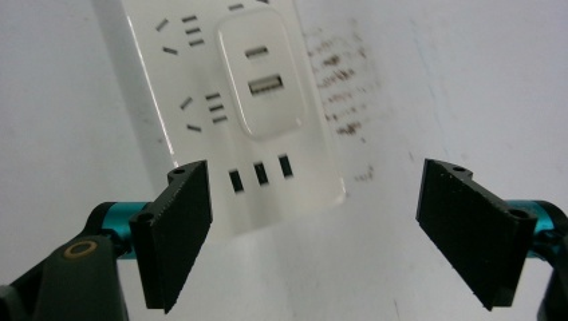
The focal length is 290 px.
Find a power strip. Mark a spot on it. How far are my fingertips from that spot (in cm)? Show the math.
Where the fingertips would meet: at (306, 177), depth ≈ 11.2 cm
Power strip: at (229, 88), depth ≈ 15.3 cm
Ahead = object depth - fingertip depth = 15.3 - 11.2 = 4.1 cm
Right of the fingertips ≈ -3.7 cm
Down from the fingertips ≈ -4.4 cm
Total distance = √(ahead² + right² + down²) = √(4.1² + (-3.7)² + (-4.4)²) = 7.1 cm
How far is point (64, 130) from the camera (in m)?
0.173
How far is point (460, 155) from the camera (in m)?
0.199
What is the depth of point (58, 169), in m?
0.173
